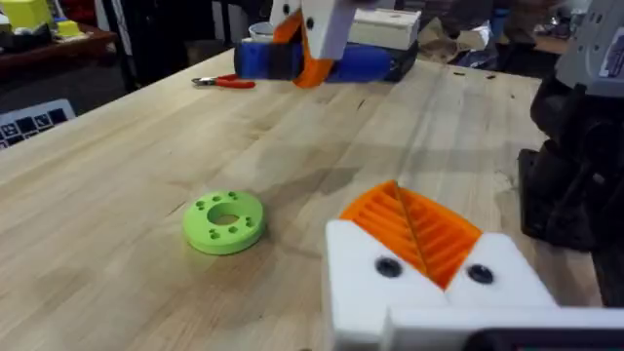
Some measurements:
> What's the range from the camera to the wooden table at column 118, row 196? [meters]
0.443 meters from the camera.
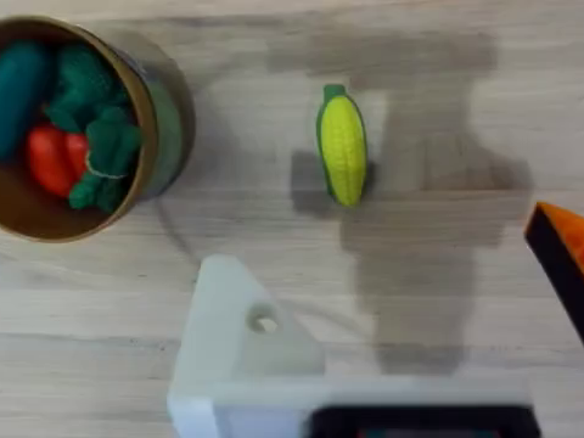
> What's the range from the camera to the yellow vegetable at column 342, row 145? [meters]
0.328 meters from the camera.
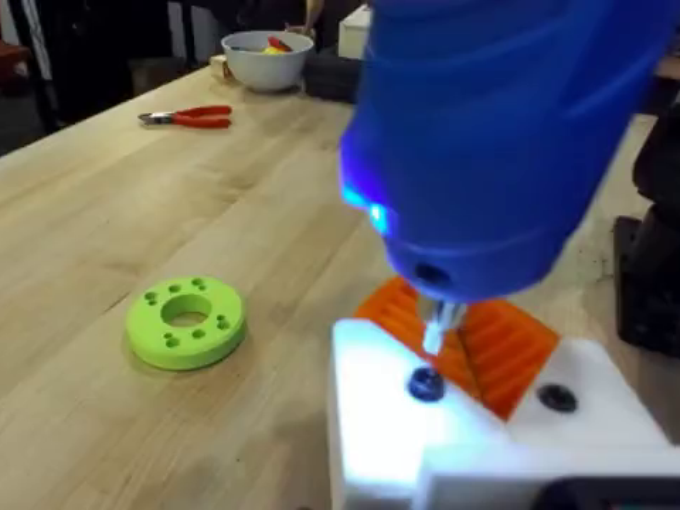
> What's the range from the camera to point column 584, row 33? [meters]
0.071 meters from the camera.
